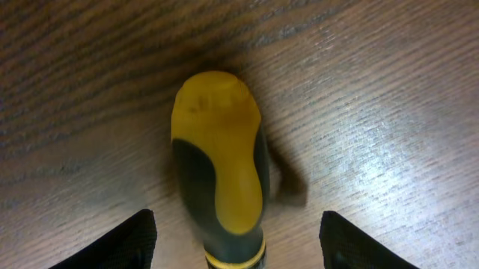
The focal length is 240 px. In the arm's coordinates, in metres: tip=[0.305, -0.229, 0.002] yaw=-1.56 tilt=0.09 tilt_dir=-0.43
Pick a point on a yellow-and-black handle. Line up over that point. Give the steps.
Yellow-and-black handle: at (218, 142)
Where the gripper would land: (236, 222)
Offset right in the image ≈ -0.006 m
Offset up in the image ≈ 0.041 m
Image right, in the arm's axes = (cos(yaw), sin(yaw)) = (cos(-1.56), sin(-1.56)) = (0.011, -1.000)
Image up, in the arm's axes = (-sin(yaw), cos(yaw)) = (1.000, 0.011)
Move = offset right × image right + offset up × image up = -0.006 × (0.011, -1.000) + 0.041 × (1.000, 0.011) = (0.041, 0.006) m
Target = tip + move = (0.305, -0.229) + (0.041, 0.006) = (0.346, -0.223) m
Length of the move = √(0.041² + 0.006²) = 0.041 m
Lined up to begin with (within 0.02 m)? 0.041 ≥ 0.02, so no
